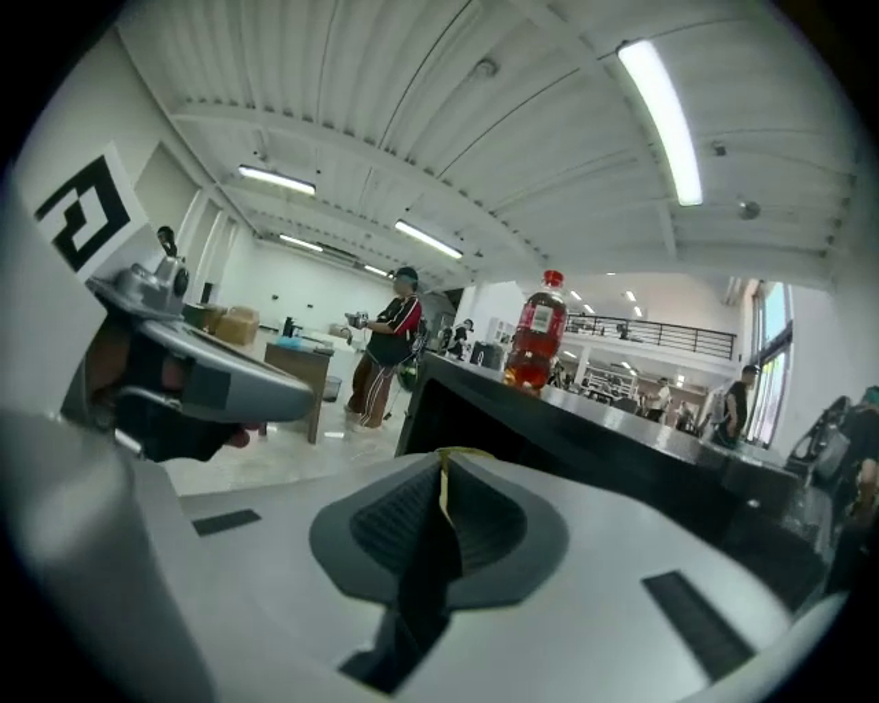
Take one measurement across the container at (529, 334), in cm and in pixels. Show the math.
Actual span ~ 5.8 cm
Opposite edges: (518, 323), (561, 338)
Apparent span = sqrt((561 - 518)**2 + (338 - 323)**2) = 46 px
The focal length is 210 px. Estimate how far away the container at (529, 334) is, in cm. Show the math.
Depth = focal length * actual span / apparent span = 210 * 5.8 / 46 = 26.5 cm
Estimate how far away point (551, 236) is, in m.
2.397
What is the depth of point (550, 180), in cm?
152.5
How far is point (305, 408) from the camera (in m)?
0.103
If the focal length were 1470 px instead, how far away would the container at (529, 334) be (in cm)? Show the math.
Depth = focal length * actual span / apparent span = 1470 * 5.8 / 46 = 185.3 cm
